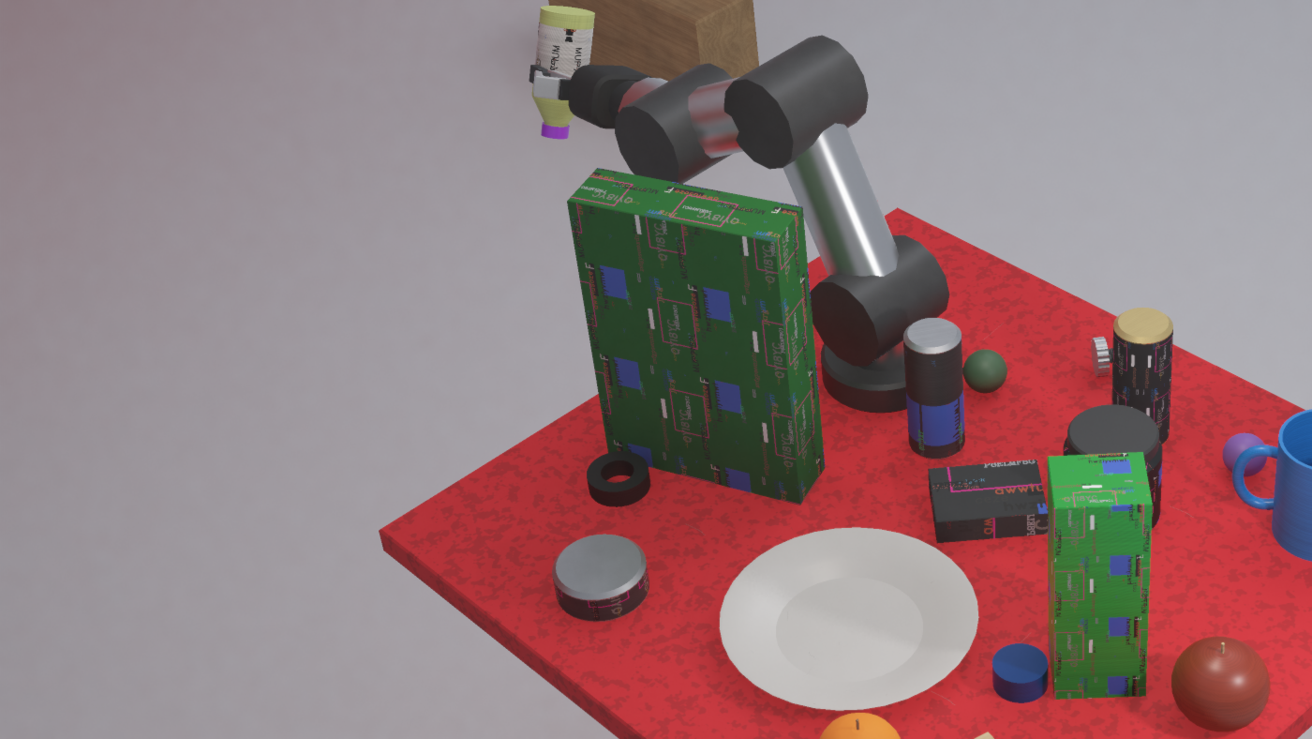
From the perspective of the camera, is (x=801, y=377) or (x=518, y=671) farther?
(x=518, y=671)

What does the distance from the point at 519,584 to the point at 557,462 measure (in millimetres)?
171

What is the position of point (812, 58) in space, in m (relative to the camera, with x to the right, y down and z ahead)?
(0.146, -0.289, 2.043)

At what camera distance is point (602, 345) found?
2.042 metres

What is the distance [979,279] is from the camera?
7.524ft

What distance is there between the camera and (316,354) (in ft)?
11.316

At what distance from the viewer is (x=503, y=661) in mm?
2867

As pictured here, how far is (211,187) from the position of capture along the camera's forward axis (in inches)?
152.80

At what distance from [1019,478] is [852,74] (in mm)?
405

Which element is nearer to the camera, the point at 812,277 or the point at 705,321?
the point at 705,321

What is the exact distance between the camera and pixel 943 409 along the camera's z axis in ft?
6.673

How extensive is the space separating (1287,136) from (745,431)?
1.920 metres

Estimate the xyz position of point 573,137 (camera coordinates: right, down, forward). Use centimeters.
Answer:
(-14.6, -40.9, 387.6)

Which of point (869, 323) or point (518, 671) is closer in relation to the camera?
point (869, 323)

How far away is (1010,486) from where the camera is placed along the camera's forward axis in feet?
6.546

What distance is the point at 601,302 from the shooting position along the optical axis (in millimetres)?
2008

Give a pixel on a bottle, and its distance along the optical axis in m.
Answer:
[561,56], 2.328 m

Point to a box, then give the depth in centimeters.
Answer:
(701, 331), 197.0 centimeters

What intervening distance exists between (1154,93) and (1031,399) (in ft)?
5.867
